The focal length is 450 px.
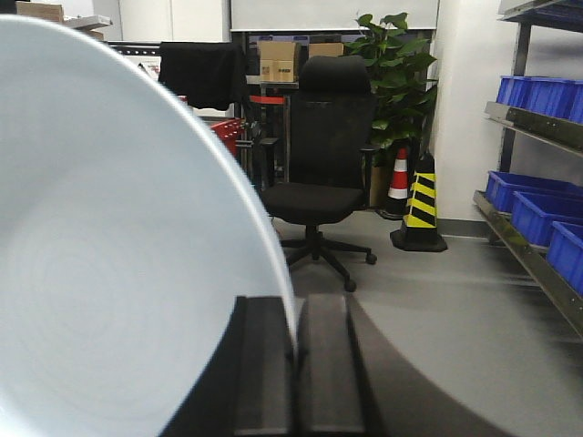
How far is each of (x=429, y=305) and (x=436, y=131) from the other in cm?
137.9

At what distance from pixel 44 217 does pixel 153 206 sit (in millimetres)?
52

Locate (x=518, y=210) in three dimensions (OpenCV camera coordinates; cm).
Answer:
(106.1, 4.2, 218.0)

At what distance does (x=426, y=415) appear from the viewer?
2.78 inches

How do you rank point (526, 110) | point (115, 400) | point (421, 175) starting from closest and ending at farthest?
1. point (115, 400)
2. point (526, 110)
3. point (421, 175)

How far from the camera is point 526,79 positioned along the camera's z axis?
2.19m

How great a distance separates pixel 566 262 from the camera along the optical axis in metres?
1.68

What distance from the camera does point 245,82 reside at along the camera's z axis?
2574 millimetres

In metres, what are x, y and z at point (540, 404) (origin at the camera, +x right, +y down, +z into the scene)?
(0.827, 0.688, 1.547)

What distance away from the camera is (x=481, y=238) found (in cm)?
301.0

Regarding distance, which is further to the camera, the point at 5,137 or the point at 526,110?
the point at 526,110

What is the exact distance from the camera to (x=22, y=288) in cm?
16.9

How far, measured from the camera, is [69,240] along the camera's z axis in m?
0.17

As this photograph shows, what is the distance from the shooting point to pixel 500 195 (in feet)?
8.00

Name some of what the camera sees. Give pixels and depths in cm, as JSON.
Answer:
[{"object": "plate", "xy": [118, 256], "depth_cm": 16.2}, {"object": "blue bins", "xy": [537, 213], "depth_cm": 197.0}, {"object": "shelf", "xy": [529, 261], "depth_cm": 191.3}]

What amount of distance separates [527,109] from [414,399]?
7.923 feet

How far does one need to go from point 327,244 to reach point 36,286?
239.6 centimetres

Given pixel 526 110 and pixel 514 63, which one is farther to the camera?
pixel 514 63
